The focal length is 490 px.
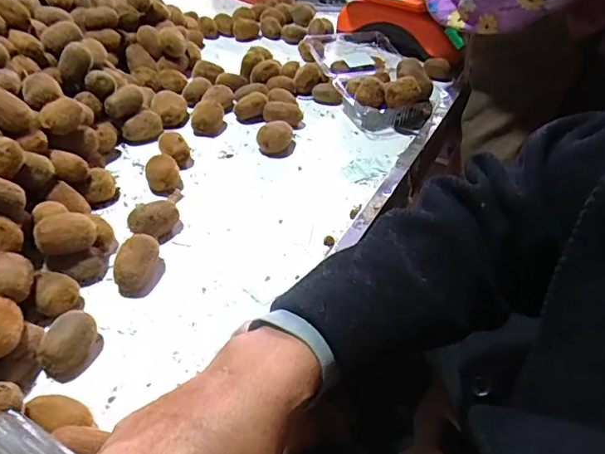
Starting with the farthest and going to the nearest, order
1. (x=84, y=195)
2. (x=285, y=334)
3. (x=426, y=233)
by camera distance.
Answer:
(x=84, y=195) → (x=426, y=233) → (x=285, y=334)

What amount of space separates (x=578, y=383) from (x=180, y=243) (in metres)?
0.458

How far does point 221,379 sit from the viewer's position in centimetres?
24.6

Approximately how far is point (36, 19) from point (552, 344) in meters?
0.774

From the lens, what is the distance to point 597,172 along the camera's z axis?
288 mm

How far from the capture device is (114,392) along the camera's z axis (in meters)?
0.450

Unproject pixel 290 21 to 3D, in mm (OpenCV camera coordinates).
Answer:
(-24, -444, 1061)

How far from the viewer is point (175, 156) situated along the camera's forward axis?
68.8 centimetres

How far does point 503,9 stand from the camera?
712mm

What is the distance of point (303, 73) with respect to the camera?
844mm

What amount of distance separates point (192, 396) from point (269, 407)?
0.131ft

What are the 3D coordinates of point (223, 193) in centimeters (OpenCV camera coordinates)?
(-10.6, -4.5, 66.4)

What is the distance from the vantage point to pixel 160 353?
47.9 cm

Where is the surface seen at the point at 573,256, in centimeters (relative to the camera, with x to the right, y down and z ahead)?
(14.3, 1.5, 24.9)

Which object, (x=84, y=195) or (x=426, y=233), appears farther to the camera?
(x=84, y=195)

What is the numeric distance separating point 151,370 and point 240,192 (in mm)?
280

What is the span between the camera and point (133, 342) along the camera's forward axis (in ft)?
1.601

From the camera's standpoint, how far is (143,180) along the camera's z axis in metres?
0.674

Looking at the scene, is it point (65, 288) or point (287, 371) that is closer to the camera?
point (287, 371)

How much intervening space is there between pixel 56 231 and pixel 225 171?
255mm

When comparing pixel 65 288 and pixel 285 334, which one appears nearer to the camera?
pixel 285 334

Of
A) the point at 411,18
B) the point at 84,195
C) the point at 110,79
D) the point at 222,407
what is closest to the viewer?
the point at 222,407

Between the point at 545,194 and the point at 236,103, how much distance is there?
0.583m
